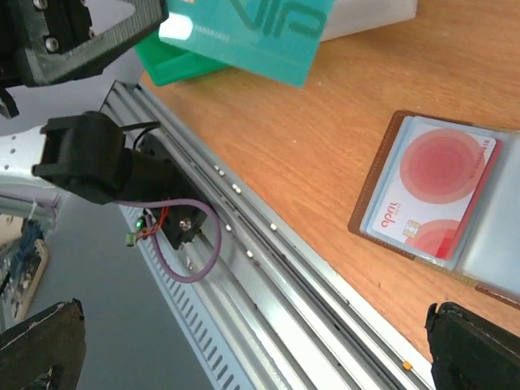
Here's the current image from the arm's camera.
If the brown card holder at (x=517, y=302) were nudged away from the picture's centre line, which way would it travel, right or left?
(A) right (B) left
A
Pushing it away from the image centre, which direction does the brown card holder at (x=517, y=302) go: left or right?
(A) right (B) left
A
